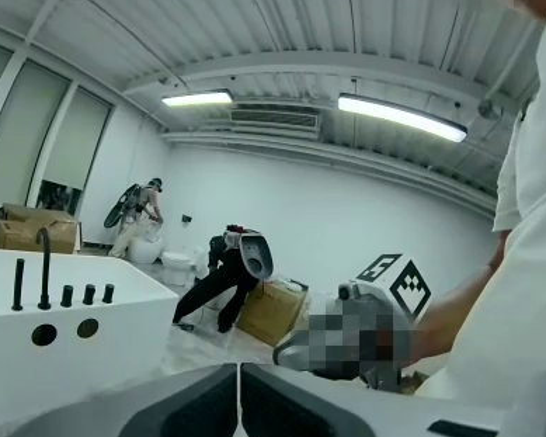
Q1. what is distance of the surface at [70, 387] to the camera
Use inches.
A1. Roughly 19.9 in

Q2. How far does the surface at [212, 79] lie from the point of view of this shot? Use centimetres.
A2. Roughly 255.9 cm

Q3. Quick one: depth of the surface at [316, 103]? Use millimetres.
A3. Roughly 2441 mm

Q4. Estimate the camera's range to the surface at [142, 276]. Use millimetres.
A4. Roughly 1246 mm

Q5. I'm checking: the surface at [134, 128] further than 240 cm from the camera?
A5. Yes

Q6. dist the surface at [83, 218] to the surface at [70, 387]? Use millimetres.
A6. Roughly 3247 mm

